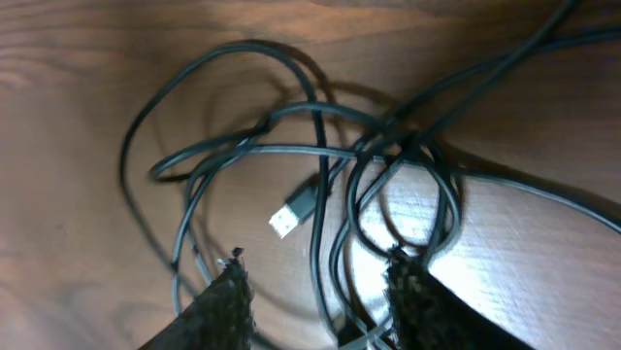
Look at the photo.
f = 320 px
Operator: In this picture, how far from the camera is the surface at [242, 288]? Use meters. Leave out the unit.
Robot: 0.092
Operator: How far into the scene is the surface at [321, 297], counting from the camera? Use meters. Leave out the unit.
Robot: 0.173
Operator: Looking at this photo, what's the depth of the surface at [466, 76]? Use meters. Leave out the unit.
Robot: 0.126
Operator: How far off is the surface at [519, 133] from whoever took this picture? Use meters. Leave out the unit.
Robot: 0.121
